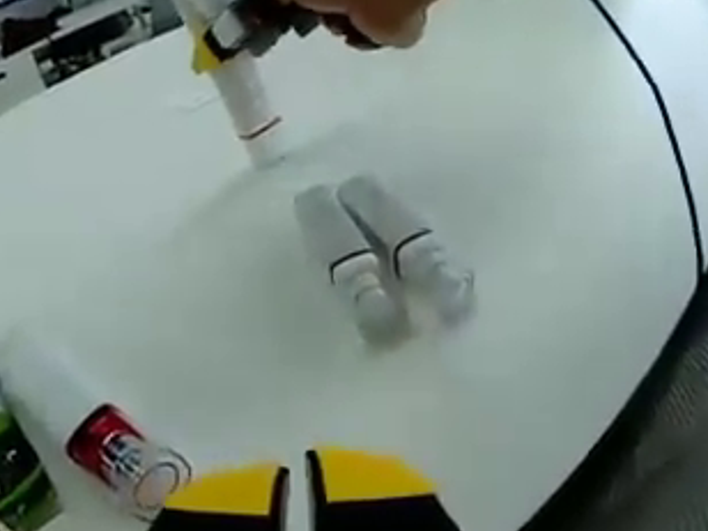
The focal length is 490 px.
Seen from the camera, the surface at x=42, y=28 lies at a depth of 1.788 metres.
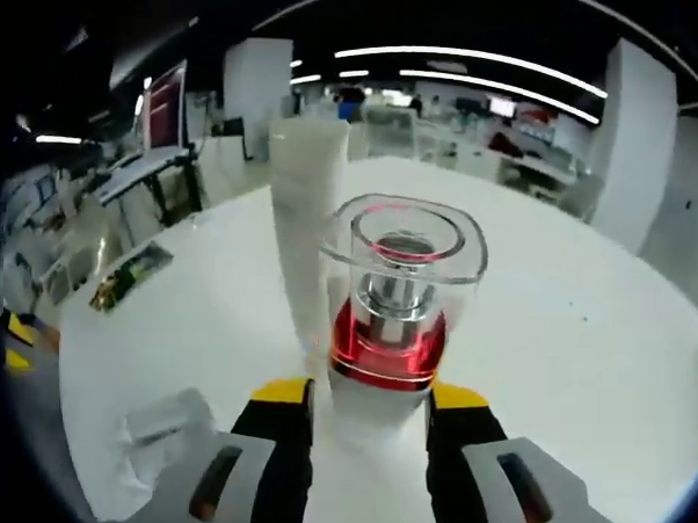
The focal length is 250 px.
Seen from the camera, the surface at x=303, y=256 lies at a depth of 0.129 metres.
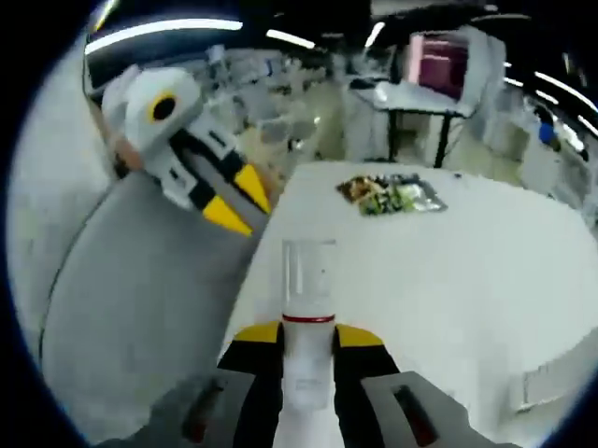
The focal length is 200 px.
Seen from the camera, the surface at x=377, y=268 lies at a depth of 0.229 metres.
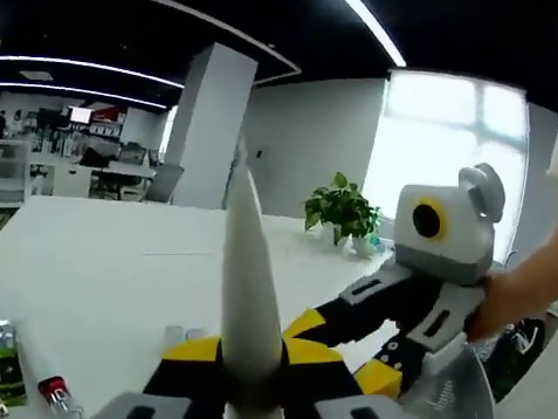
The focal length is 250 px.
Seen from the camera, the surface at x=407, y=206 lies at a depth of 0.155 metres.
